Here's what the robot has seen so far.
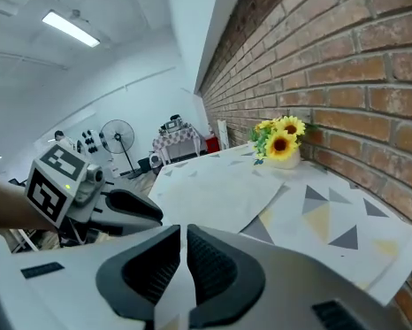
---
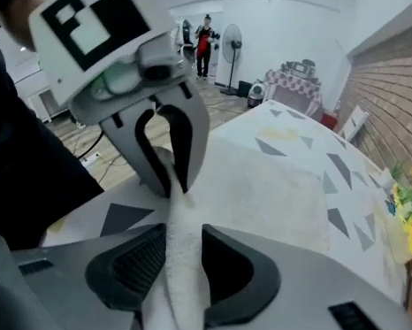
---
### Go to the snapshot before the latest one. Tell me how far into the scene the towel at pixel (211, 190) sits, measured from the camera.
429 millimetres

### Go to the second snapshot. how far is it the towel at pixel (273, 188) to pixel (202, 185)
113 millimetres

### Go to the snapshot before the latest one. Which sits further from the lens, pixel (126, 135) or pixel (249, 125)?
pixel (126, 135)

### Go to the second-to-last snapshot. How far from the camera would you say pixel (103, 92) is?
2427 millimetres

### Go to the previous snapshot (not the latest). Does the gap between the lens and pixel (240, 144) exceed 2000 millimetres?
no

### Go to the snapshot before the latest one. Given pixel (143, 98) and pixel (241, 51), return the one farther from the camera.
pixel (143, 98)

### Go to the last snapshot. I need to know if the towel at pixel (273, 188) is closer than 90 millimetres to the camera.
no

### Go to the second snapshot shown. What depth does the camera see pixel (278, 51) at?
1935 millimetres

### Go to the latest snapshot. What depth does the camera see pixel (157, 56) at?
66 millimetres

